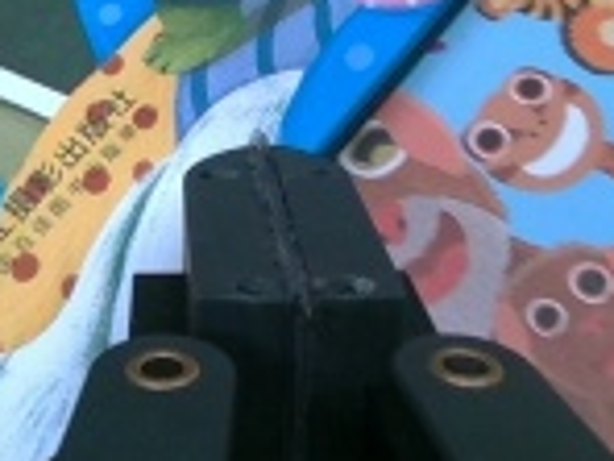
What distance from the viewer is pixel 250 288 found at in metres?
0.07

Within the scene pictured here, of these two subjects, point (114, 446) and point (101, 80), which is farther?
point (101, 80)

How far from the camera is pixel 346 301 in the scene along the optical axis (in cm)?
7.3

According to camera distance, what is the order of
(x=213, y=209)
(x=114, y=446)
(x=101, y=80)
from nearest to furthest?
1. (x=114, y=446)
2. (x=213, y=209)
3. (x=101, y=80)

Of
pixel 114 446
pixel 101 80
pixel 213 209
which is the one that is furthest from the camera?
pixel 101 80

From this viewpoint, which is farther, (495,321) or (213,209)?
(495,321)

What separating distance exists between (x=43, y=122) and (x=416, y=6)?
2.12 inches

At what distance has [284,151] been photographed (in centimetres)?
9.8

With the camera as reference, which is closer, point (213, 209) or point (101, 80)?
point (213, 209)

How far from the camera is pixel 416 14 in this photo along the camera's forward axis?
0.12 m

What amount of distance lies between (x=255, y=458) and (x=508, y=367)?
0.02 meters

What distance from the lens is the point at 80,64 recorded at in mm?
110

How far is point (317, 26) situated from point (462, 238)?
3.2 cm

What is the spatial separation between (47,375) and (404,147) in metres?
0.06

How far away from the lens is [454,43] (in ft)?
0.42

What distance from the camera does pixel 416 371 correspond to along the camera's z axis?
0.231 ft

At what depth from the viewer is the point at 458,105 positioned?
0.12m

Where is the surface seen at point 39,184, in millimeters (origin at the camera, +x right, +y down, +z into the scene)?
(-31, -5, 101)

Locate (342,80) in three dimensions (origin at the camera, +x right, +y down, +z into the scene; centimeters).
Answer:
(0.4, -1.8, 11.1)

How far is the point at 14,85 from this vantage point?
0.360ft

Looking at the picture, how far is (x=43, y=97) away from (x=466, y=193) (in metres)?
0.06

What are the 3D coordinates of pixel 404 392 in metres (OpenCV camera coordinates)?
(0.007, 0.012, 0.069)
